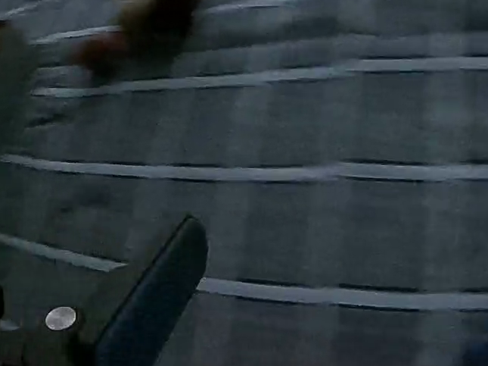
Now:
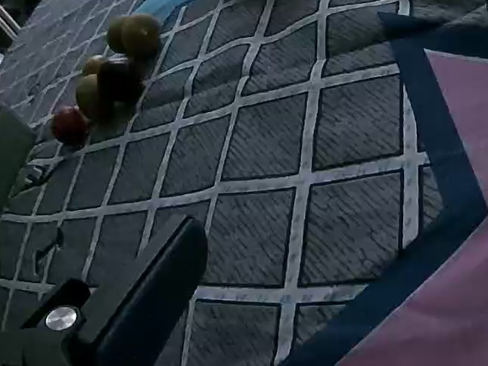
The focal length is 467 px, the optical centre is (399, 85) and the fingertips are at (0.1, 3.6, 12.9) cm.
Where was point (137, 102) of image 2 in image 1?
[186, 37]
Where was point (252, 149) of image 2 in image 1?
[376, 127]
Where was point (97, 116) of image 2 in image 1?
[137, 47]
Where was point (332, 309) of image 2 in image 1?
[487, 317]
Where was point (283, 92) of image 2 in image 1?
[411, 65]
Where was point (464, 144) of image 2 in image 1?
out of view
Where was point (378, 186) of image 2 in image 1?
out of view
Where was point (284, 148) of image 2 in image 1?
[419, 132]
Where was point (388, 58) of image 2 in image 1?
out of view
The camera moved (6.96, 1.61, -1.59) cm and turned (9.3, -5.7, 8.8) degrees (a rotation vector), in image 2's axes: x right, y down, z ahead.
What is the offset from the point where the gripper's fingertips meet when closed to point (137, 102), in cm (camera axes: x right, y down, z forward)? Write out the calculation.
In image 1: (186, 37)
Lens distortion: too large to triangulate
Estimated depth: about 23.5 cm
Right of the camera: about -14.8 cm
Down from the camera: about 0.9 cm
Offset = (right, down, depth) - fingertips = (-14.8, 0.9, 23.5) - (0.1, 3.6, 12.9) = (-14.9, -2.7, 10.6) cm
Between the fingers? no
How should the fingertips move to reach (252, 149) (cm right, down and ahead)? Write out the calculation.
In image 1: (376, 127)
Lens distortion: small
Corrected for the turn = (376, 127) rotated by (-9.3, 5.7, -8.8) degrees = (435, 205)
Parallax in x = 435 - 252 = 183 px
Pixels from centre = 435 - 399 = 36 px
Depth = (focal length * move right - pixels from centre * move ahead) / parallax = (467 * 6.96 - 36 * (-1.59)) / 183 = (3250.32 - (-57.24)) / 183 = 3307.56 / 183 = 18.1 cm
Right of the camera: about -5.9 cm
Down from the camera: about 2.6 cm
Offset = (right, down, depth) - fingertips = (-5.9, 2.6, 18.1) - (0.1, 3.6, 12.9) = (-6.0, -1.0, 5.2) cm
Between the fingers? no
